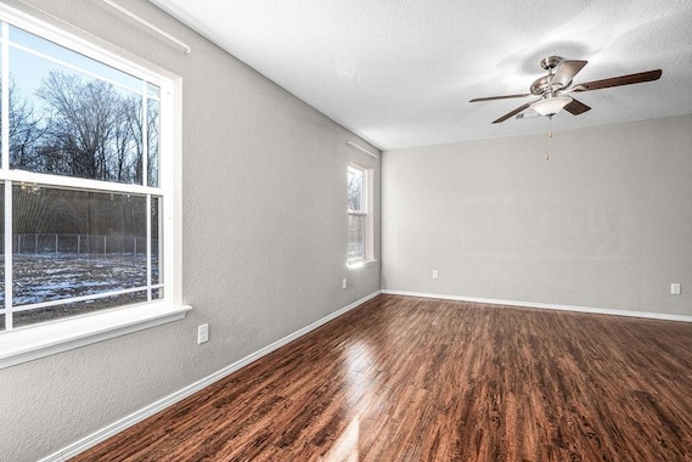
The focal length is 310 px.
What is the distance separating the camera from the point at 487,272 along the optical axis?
4.81 meters

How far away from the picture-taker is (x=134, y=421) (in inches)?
74.2

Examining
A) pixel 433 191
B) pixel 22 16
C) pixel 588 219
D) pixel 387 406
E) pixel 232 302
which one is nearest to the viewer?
pixel 22 16

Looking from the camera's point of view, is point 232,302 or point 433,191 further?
point 433,191

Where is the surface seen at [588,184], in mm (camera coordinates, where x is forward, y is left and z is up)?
(4175, -3338, 646)

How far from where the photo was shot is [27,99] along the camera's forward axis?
1.58 m

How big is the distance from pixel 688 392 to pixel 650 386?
0.69 ft

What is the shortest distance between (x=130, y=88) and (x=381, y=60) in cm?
182

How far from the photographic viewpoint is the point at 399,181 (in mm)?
5432

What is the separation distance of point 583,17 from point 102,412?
375cm

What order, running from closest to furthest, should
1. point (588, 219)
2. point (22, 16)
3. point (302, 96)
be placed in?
1. point (22, 16)
2. point (302, 96)
3. point (588, 219)

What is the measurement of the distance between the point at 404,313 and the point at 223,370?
256 centimetres

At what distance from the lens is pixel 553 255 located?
4393 millimetres

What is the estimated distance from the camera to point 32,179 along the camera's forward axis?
1.56 metres

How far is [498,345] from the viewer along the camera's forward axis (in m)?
3.08

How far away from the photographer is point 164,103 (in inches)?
85.0

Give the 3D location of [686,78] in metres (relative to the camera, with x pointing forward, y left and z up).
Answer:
(2.77, -3.16, 1.41)

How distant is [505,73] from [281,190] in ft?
7.61

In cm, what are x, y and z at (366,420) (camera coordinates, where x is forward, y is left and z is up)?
(191, -13, -116)

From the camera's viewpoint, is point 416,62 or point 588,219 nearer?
point 416,62

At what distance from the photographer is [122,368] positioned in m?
1.83

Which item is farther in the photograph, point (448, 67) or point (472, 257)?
point (472, 257)

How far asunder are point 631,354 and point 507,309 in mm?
1665
